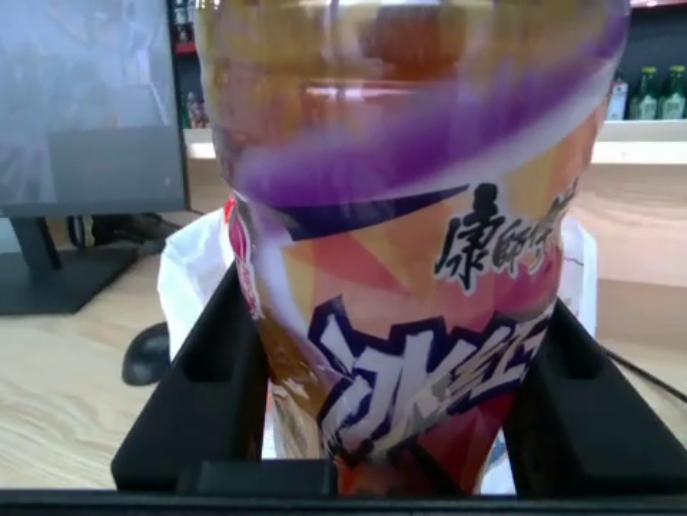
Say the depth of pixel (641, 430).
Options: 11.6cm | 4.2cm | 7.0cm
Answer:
7.0cm
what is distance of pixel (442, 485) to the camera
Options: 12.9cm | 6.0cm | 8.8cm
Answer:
8.8cm
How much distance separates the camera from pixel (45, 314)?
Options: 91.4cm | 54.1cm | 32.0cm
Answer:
54.1cm
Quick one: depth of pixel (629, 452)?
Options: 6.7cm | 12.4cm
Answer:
6.7cm
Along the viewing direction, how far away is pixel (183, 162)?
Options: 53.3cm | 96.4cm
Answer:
53.3cm
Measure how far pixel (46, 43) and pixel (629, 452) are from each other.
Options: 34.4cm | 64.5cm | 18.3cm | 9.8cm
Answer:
64.5cm
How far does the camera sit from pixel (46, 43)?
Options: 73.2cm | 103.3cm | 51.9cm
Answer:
51.9cm
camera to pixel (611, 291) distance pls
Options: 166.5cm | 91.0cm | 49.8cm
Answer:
49.8cm
